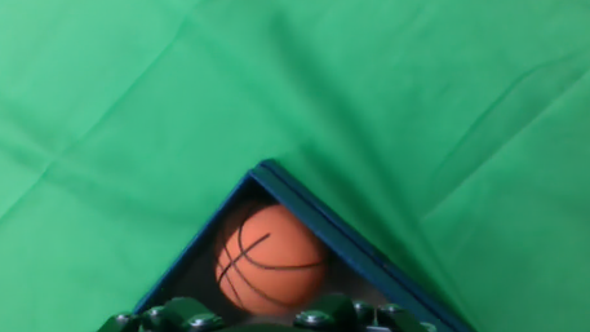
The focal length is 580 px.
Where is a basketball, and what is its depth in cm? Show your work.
Location: (271, 260)
Opposite edges: (222, 290), (316, 238)
Apparent span = √((316 - 222)² + (290 - 238)²) = 107 px
True span ≈ 5.4 cm
Depth = focal length × true span / apparent span = 580 × 5.4 / 107 = 29.3 cm
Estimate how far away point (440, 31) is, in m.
0.33
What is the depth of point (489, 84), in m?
0.33
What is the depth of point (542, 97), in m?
0.32
